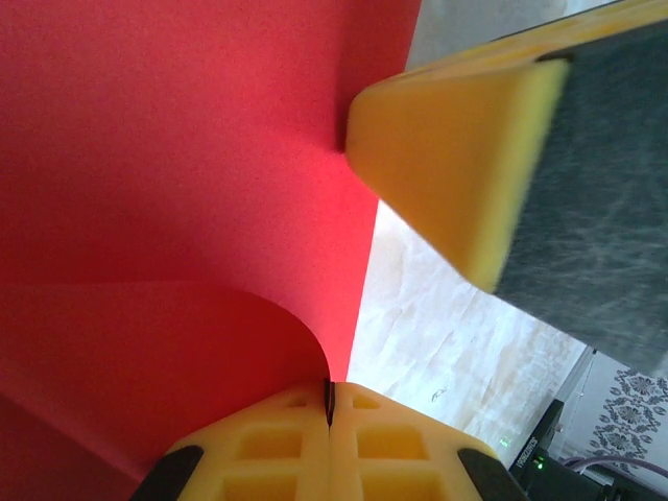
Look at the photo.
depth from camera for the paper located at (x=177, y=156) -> about 61 millimeters
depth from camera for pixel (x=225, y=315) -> about 77 millimeters
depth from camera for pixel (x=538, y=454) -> about 409 millimeters
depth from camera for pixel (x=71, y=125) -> about 51 millimeters
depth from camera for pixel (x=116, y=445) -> about 67 millimeters
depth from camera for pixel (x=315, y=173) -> about 82 millimeters
